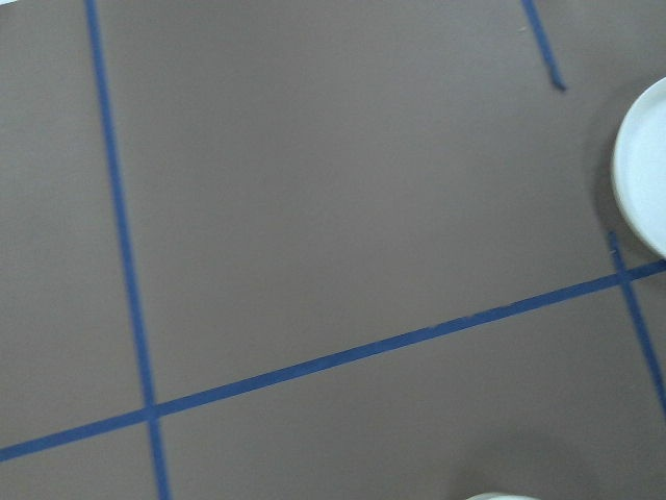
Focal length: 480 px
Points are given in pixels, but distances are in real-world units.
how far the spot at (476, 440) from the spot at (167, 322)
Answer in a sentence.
The distance is about 10.0 in.
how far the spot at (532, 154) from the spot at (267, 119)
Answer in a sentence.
The distance is about 8.8 in.
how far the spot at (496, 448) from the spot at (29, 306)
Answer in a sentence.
The distance is about 14.7 in.
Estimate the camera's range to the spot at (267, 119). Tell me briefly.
About 15.9 in.
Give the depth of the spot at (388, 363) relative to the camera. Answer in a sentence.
The depth is 14.8 in.
